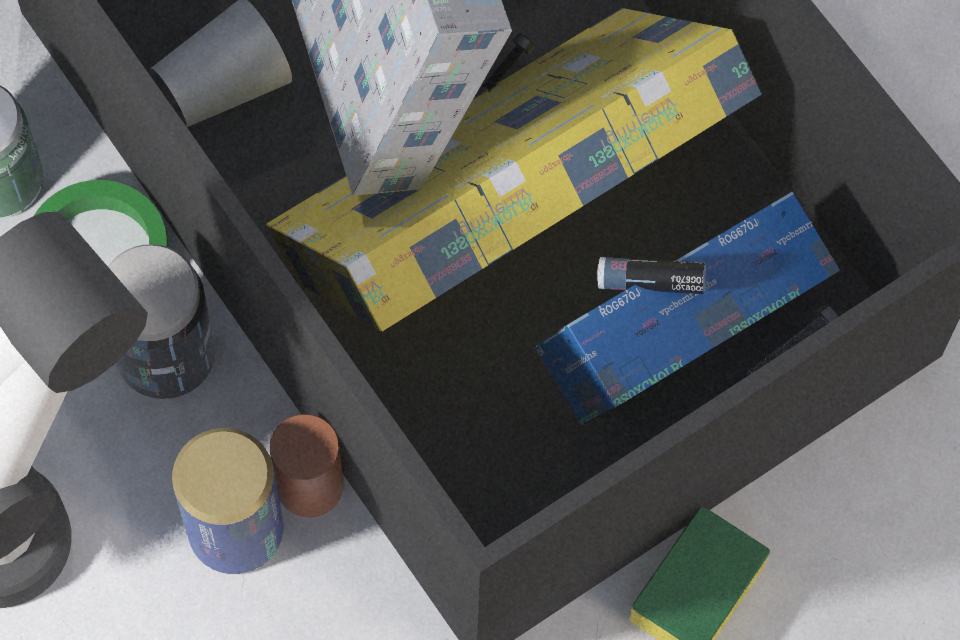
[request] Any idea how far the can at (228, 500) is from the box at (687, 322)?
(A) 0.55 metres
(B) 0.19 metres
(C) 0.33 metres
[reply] C
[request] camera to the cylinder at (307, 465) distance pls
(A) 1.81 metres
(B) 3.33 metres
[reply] A
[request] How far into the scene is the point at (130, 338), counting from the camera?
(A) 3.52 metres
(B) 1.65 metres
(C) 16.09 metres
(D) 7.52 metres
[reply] B
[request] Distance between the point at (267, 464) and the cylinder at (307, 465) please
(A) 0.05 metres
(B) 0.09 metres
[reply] A
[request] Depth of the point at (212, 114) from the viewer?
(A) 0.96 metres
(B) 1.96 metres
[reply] B
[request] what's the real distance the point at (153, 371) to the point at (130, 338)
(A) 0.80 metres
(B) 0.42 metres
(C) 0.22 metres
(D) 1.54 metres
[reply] C
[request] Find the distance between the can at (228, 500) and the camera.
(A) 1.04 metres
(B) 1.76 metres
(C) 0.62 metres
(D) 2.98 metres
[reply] B
